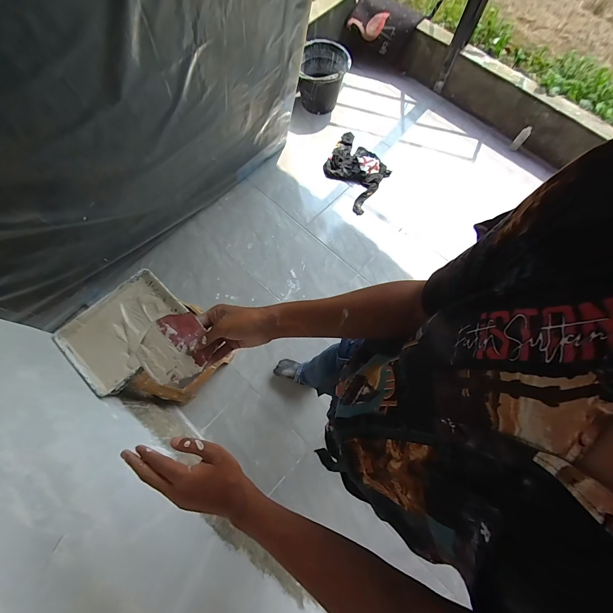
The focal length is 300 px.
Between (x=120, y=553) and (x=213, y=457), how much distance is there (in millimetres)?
353

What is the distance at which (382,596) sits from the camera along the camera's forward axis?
0.334m

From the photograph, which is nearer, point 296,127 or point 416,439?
point 416,439

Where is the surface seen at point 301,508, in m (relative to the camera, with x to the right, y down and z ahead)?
(-0.022, 0.816, 1.213)

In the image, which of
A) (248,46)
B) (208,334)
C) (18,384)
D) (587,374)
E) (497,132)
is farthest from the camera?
(497,132)

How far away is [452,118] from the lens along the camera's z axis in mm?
1804

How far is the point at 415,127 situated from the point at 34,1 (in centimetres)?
179.7

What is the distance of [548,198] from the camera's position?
0.217 metres

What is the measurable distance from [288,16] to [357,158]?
2.519 ft

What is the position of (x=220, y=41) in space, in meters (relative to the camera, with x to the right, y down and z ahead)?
(-0.274, -0.848, 0.960)

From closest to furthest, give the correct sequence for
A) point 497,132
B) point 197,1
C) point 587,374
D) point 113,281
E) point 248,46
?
1. point 587,374
2. point 197,1
3. point 248,46
4. point 113,281
5. point 497,132

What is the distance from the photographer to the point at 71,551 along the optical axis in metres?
0.464

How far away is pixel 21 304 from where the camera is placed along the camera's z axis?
44.65 inches

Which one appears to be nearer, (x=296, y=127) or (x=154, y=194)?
(x=154, y=194)

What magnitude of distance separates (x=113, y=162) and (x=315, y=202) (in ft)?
3.229

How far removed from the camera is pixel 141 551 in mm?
579

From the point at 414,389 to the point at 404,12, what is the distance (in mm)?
2265

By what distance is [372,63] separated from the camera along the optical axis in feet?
6.096

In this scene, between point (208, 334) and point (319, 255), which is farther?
point (319, 255)

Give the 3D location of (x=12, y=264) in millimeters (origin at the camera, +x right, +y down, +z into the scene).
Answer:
(-968, -138, 989)

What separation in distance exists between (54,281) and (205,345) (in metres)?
1.147

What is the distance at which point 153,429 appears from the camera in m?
1.004

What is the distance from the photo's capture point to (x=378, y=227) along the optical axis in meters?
1.628
